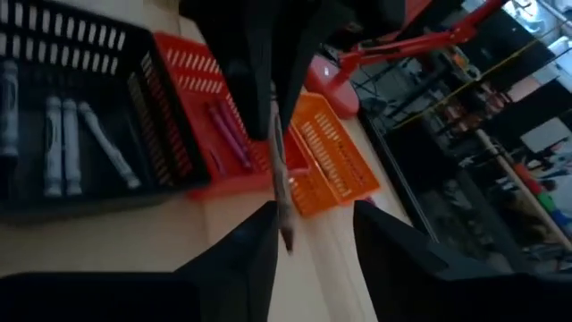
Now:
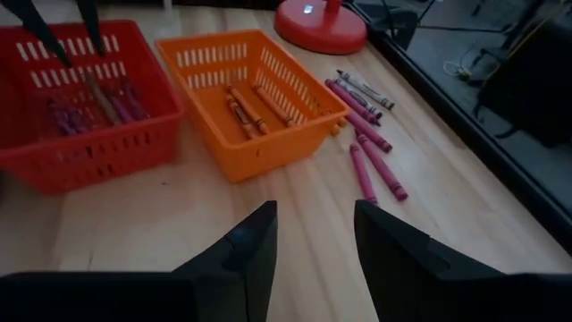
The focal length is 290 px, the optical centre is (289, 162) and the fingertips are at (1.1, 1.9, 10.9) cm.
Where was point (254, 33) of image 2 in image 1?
[320, 99]
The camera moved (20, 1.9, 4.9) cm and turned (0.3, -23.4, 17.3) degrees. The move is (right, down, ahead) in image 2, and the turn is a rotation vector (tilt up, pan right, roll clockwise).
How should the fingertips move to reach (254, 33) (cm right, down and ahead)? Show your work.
In image 1: (320, 99)
Lens distortion: small
Without the rotation = (320, 99) rotated by (-0.3, 23.4, -17.3) degrees = (427, 66)
Parallax in x = 427 − 254 = 173 px
Pixels from centre = 427 − 289 = 138 px
Depth = (focal length × move right − pixels from centre × move ahead) ÷ parallax = (290 × 20 − 138 × 4.9) ÷ 173 = (5800 − 676.2) ÷ 173 = 5123.8 ÷ 173 = 29.6 cm
Right of the camera ≈ -3.7 cm
Down from the camera ≈ -13.3 cm
From the fingertips = (right, down, depth) − fingertips = (-3.7, -13.3, 29.6) − (1.1, 1.9, 10.9) = (-4.8, -15.2, 18.7) cm
Between the fingers? no
